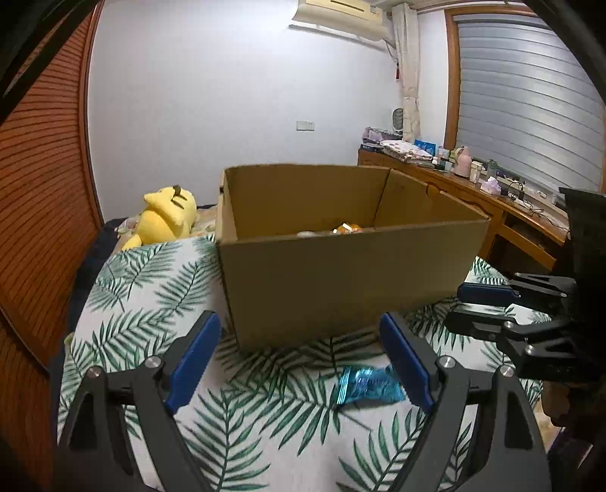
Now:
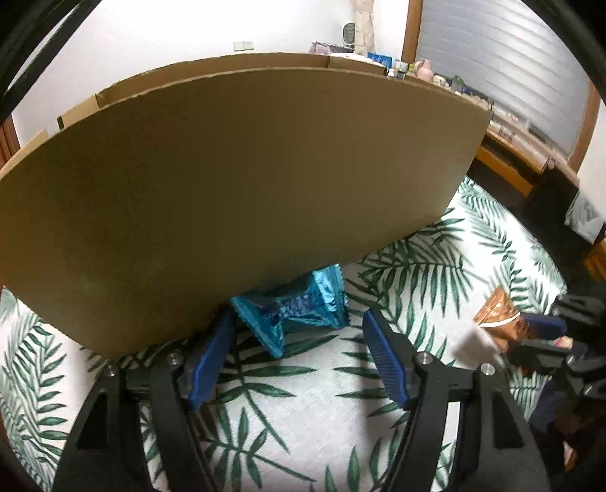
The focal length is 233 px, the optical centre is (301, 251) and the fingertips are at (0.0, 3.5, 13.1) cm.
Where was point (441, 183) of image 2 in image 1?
[453, 270]
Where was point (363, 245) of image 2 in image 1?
[401, 305]
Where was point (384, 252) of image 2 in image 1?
[418, 312]
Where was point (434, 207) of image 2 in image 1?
[451, 286]
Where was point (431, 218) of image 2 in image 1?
[449, 293]
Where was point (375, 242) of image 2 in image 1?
[412, 304]
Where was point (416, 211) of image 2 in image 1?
[437, 287]
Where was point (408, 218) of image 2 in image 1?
[433, 291]
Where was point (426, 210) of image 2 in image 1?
[444, 287]
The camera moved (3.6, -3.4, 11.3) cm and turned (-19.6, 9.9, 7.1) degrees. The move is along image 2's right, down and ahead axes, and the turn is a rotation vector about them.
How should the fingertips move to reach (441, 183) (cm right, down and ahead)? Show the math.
Same point in image 1: (453, 270)
Lens distortion: too large to triangulate
Estimated depth: about 14.4 cm
Right of the camera: about 10.4 cm
Down from the camera: about -5.0 cm
Offset = (right, down, depth) - fingertips = (10.4, -5.0, 14.4) - (0.0, 3.5, 13.1) = (10.4, -8.5, 1.3) cm
If I closed now, would that point be between the fingertips? no
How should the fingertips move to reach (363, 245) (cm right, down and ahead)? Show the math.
Same point in image 1: (401, 305)
Lens distortion: too large to triangulate
Estimated depth: about 14.8 cm
Right of the camera = (x - centre x) * depth / focal length = (363 - 301) * 14.8 / 233 = 3.9 cm
Down from the camera = (y - centre y) * depth / focal length = (245 - 251) * 14.8 / 233 = -0.4 cm
Offset = (right, down, depth) - fingertips = (3.9, -0.4, 14.8) - (0.0, 3.5, 13.1) = (3.9, -3.9, 1.7) cm
If I closed now, would that point be between the fingertips? no
